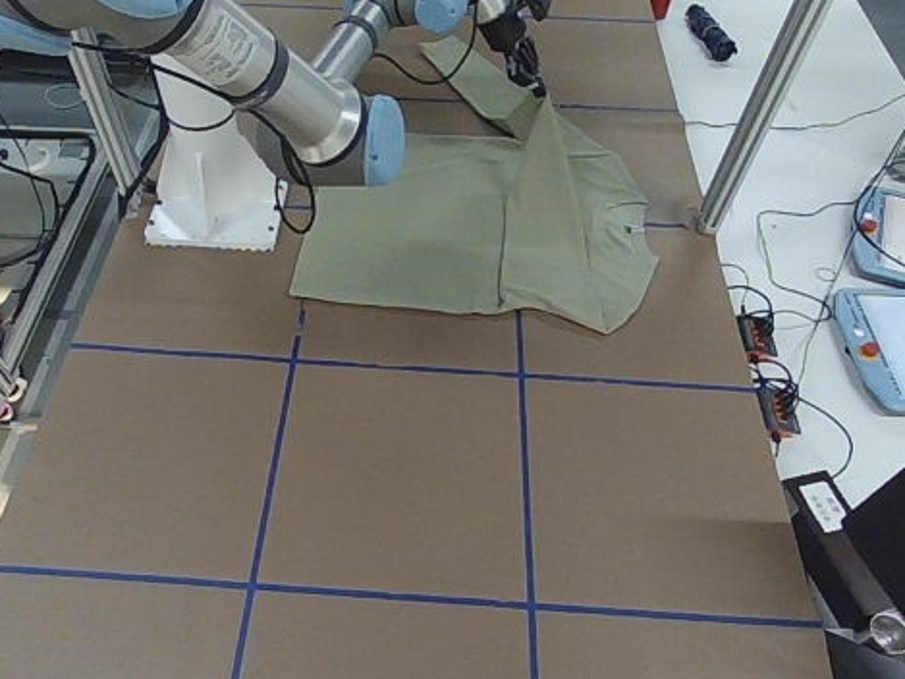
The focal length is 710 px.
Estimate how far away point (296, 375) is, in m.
1.235
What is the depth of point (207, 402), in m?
1.198
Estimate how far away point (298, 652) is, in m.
0.969
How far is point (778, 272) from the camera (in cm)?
152.1
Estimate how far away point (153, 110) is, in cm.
131.4
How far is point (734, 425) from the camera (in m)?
1.184
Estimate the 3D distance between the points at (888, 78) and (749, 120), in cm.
111.1
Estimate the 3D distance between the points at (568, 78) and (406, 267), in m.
0.776
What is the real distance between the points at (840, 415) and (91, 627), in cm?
131.8
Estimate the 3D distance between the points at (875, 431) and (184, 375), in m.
1.242
